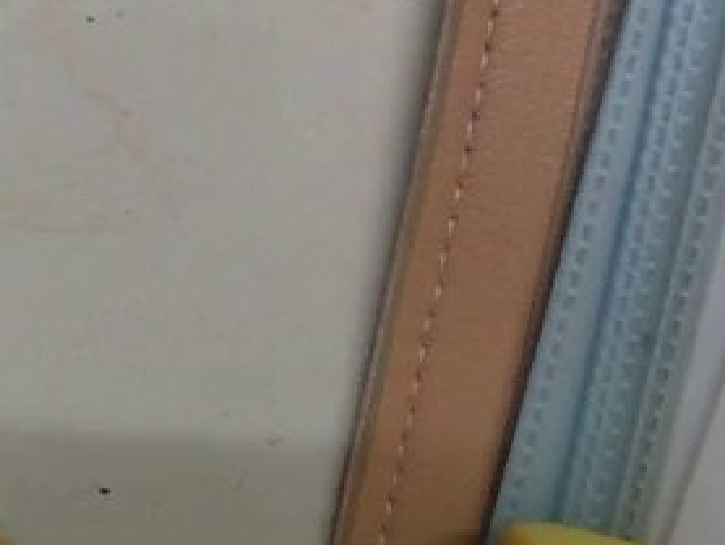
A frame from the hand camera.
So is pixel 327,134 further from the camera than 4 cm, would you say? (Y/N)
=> Y
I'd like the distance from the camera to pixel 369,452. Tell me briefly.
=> In this image, the depth of pixel 369,452 is roughly 9.1 cm.
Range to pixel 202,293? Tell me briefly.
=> The camera sees pixel 202,293 at a depth of 8.7 cm.
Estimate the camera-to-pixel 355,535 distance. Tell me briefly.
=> Seen from the camera, pixel 355,535 lies at a depth of 9.2 cm.
